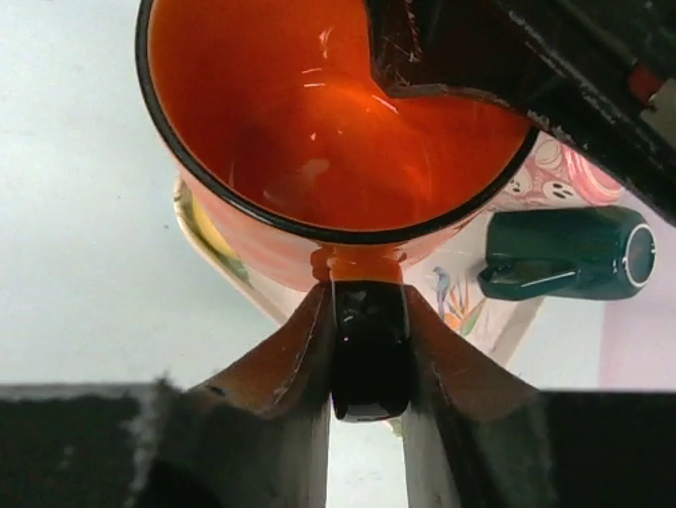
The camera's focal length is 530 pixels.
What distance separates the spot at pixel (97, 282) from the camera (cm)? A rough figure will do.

approx. 29 centimeters

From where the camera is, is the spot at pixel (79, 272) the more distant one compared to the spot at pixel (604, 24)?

yes

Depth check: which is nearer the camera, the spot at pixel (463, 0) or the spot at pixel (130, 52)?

the spot at pixel (463, 0)

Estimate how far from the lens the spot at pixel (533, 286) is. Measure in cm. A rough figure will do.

approx. 38 centimeters

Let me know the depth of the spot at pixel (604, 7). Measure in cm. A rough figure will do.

approx. 6 centimeters

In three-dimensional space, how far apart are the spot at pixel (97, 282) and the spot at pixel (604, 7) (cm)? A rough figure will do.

approx. 29 centimeters

